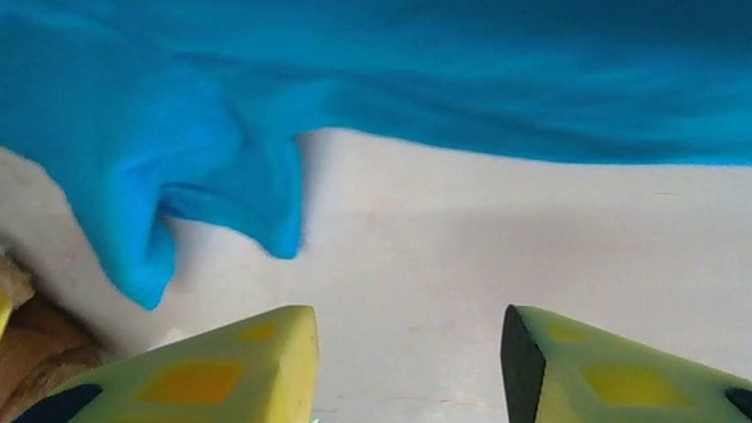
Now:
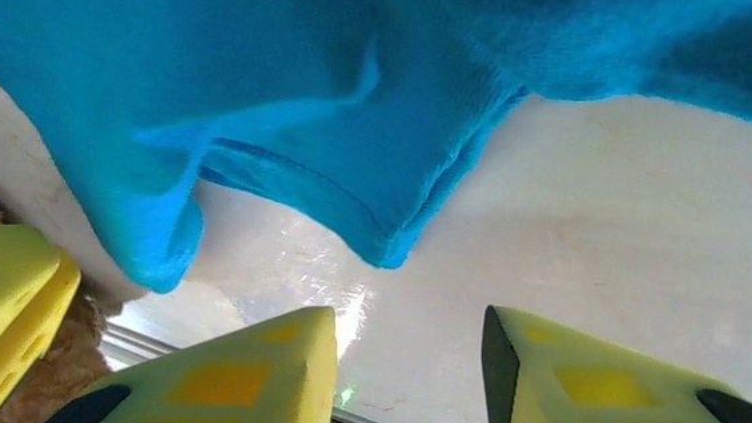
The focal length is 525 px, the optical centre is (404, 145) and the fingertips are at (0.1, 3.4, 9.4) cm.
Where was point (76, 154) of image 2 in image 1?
[86, 191]
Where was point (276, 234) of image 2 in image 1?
[225, 255]
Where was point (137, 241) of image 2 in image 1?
[122, 244]
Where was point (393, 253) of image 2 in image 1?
[285, 245]
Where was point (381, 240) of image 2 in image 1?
[276, 237]
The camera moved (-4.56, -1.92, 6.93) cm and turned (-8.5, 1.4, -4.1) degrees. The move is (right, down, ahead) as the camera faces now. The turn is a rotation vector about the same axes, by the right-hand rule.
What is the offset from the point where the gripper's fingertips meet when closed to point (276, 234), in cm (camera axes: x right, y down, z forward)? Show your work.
Match in image 1: (225, 255)
Lens distortion: small
Without the rotation = (225, 255) rotated by (8.5, -1.4, 4.1) degrees = (209, 163)
Disparity in y = 163 - 234 = -71 px
Pixels from centre = 163 - 145 = 18 px
Depth = (focal length * move down - pixels from centre * move ahead) / disparity = (525 * (-1.92) - 18 * 6.93) / (-71) = (-1008 - 124.74) / (-71) = -1132.74 / (-71) = 16.0 cm
Right of the camera = (x - centre x) * depth / focal length = (276 - 404) * 16.0 / 525 = -3.9 cm
Down from the camera = (y - centre y) * depth / focal length = (234 - 145) * 16.0 / 525 = 2.7 cm
From the fingertips = (right, down, depth) - fingertips = (-3.9, 2.7, 16.0) - (0.1, 3.4, 9.4) = (-4.0, -0.7, 6.6) cm
Between the fingers? no
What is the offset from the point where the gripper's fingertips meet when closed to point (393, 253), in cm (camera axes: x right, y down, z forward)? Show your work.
Match in image 1: (285, 245)
Lens distortion: small
Without the rotation = (285, 245) rotated by (8.5, -1.4, 4.1) degrees = (269, 157)
Disparity in x = 269 - 393 = -124 px
Pixels from centre = 269 - 404 = -135 px
Depth = (focal length * move right - pixels from centre * move ahead) / disparity = (525 * (-4.56) - (-135) * 6.93) / (-124) = (-2394 - (-935.55)) / (-124) = -1458.45 / (-124) = 11.8 cm
Right of the camera = (x - centre x) * depth / focal length = (393 - 404) * 11.8 / 525 = -0.2 cm
Down from the camera = (y - centre y) * depth / focal length = (253 - 145) * 11.8 / 525 = 2.4 cm
From the fingertips = (right, down, depth) - fingertips = (-0.2, 2.4, 11.8) - (0.1, 3.4, 9.4) = (-0.3, -1.0, 2.4) cm
Between the fingers? no
